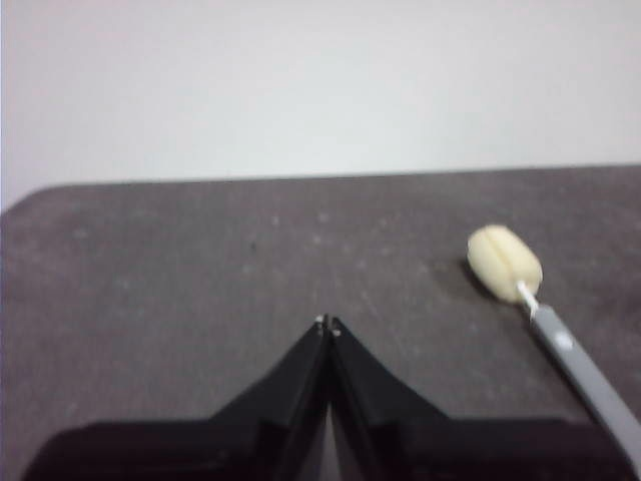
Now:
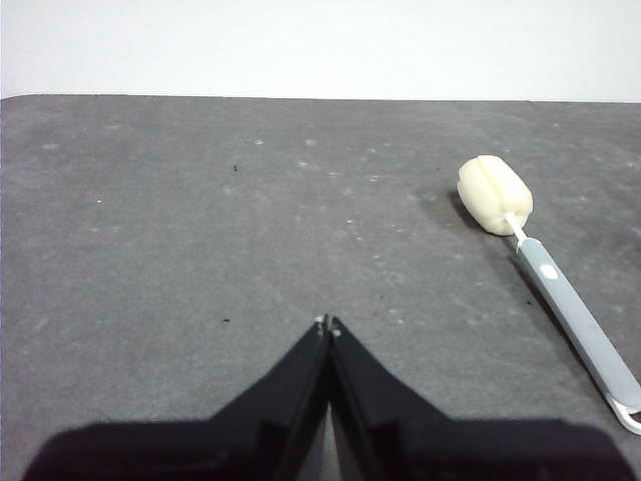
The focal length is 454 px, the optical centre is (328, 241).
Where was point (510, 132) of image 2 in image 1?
[516, 200]
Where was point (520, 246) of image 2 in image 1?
[533, 314]
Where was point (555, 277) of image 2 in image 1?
[570, 345]
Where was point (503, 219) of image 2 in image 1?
[514, 288]
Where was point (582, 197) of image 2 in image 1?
[592, 262]
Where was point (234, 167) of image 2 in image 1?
[252, 246]
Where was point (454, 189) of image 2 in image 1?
[465, 259]
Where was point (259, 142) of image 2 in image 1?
[276, 221]
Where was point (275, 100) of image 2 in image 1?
[290, 179]
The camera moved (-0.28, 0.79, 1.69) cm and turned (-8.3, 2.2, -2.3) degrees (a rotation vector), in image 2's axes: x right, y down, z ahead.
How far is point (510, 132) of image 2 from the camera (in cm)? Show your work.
Match in image 1: (516, 200)
Lens distortion: small
Without the rotation = (516, 200) rotated by (8.3, -2.2, 2.3) degrees = (503, 141)
Shift in y = 141 - 132 = 9 px, too small to triangulate
Depth by eye ~ 64.3 cm
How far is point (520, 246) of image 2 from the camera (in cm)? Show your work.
Match in image 1: (533, 314)
Lens distortion: small
Without the rotation = (533, 314) rotated by (8.3, -2.2, 2.3) degrees = (508, 255)
Shift in x = 508 - 520 = -12 px
Pixels from centre = 508 - 328 = 180 px
Depth = (focal length * move right - pixels from centre * move ahead) / shift = (454 * (-0.28) - 180 * 1.69) / (-12) = (-127.12 - 304.2) / (-12) = -431.32 / (-12) = 35.9 cm
